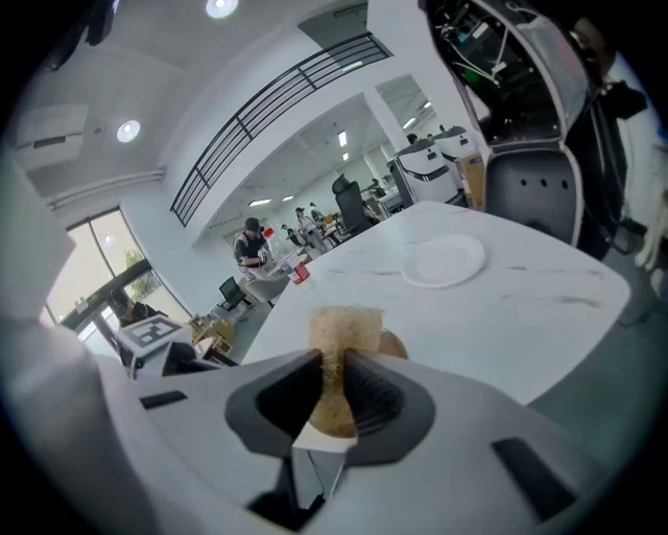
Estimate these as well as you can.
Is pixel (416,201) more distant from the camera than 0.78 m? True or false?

true

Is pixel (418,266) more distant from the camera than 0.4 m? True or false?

false

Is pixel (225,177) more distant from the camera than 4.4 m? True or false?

false

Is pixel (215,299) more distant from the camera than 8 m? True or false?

false

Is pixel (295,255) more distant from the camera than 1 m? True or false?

false

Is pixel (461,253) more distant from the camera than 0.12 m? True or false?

true

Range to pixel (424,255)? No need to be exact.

0.29 m

